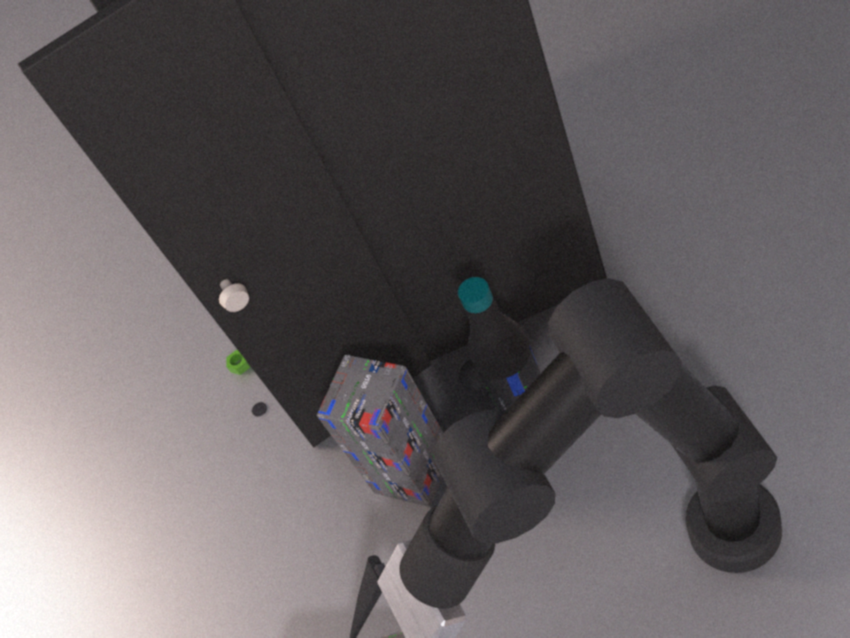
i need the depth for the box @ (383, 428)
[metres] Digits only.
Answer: 1.136
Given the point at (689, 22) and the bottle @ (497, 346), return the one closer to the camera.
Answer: bottle @ (497, 346)
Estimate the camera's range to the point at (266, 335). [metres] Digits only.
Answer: 1.189
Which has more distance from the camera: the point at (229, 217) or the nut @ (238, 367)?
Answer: nut @ (238, 367)
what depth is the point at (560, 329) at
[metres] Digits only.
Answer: 0.839
